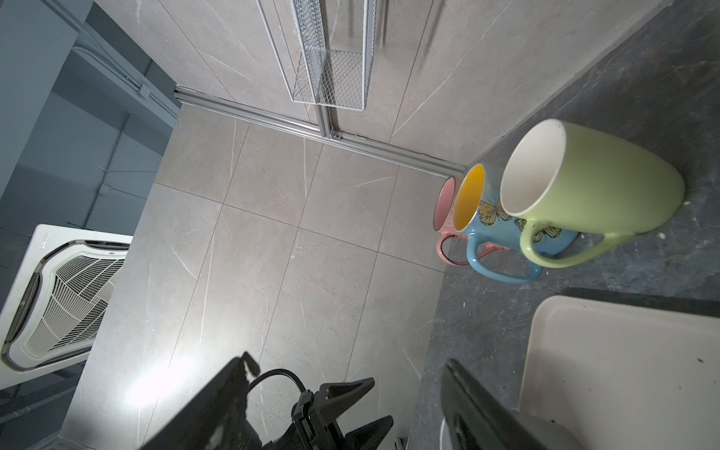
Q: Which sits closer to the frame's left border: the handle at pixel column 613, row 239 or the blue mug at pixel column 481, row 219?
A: the blue mug
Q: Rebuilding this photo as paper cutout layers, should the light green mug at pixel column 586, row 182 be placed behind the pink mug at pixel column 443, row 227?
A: no
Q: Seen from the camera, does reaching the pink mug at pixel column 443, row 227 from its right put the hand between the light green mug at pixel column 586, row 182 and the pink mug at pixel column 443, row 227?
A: yes
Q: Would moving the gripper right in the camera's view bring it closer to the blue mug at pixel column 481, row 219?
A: yes
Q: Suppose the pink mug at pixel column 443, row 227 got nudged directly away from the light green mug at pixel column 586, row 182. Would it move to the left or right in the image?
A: left
